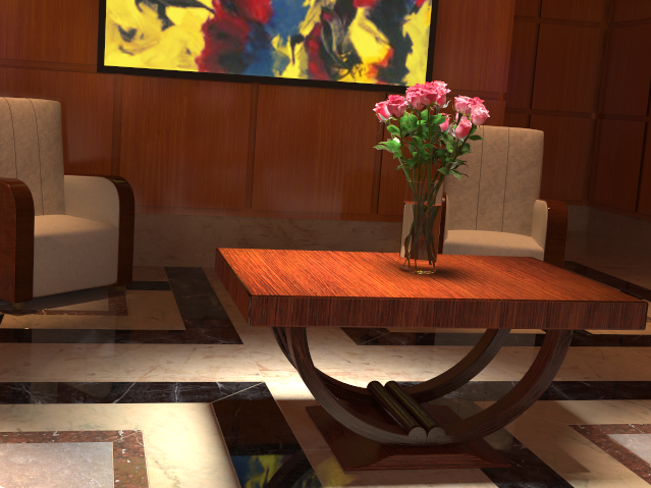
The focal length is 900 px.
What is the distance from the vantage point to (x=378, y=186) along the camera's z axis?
5643 millimetres

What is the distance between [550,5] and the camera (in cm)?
802

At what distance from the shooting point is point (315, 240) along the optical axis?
18.4 ft

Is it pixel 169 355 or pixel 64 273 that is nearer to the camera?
pixel 169 355

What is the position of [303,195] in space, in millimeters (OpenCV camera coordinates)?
(-138, -299, 5513)

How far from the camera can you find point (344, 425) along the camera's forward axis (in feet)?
8.66

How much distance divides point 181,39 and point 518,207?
2143mm

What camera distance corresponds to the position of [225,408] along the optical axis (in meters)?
3.06

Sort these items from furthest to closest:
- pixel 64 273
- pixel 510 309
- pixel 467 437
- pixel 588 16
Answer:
pixel 588 16 > pixel 64 273 > pixel 467 437 > pixel 510 309

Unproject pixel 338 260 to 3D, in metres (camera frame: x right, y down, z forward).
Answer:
(0.04, 0.05, 2.97)

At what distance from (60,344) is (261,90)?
89.4 inches

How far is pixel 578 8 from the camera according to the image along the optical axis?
26.5 ft

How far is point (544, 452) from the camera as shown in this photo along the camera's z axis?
113 inches

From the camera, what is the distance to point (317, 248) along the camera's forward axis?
5633mm

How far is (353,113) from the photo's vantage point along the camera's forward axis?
18.1ft

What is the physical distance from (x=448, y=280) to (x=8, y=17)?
3.35 m

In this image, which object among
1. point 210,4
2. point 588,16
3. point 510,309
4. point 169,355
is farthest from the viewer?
point 588,16

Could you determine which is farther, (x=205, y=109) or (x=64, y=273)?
(x=205, y=109)

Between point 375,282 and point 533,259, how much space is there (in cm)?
88

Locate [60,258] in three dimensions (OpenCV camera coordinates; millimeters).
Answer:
(-1264, 68, 4257)

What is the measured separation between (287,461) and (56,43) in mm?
3275

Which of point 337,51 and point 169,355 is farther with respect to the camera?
point 337,51

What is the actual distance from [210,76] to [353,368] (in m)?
2.28
